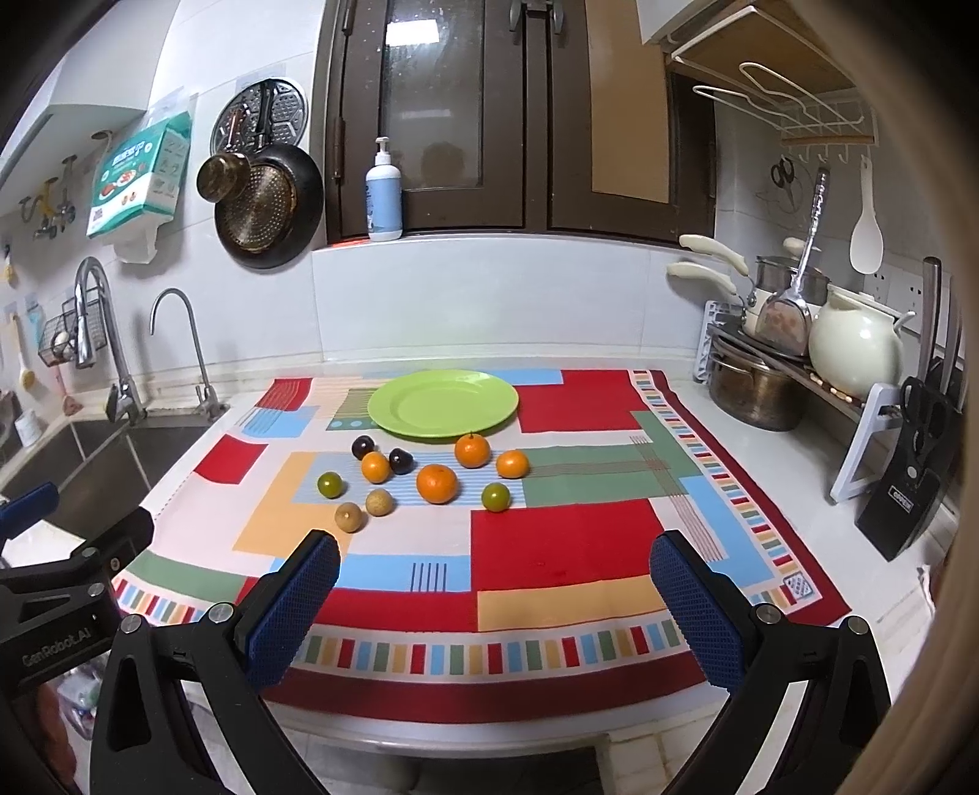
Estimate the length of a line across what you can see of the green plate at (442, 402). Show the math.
Actual size: about 21.8 cm
Edge pixels: (368, 404), (517, 404)
Size in pixels = 517 - 368 = 149 px
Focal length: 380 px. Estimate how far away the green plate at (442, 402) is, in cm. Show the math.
Depth = focal length * actual size / size in pixels = 380 * 21.8 / 149 = 55.6 cm
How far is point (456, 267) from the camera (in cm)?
57.5
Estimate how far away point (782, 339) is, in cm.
43.5
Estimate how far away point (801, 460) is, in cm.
42.2
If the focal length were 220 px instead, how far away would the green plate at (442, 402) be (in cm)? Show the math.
Depth = focal length * actual size / size in pixels = 220 * 21.8 / 149 = 32.2 cm
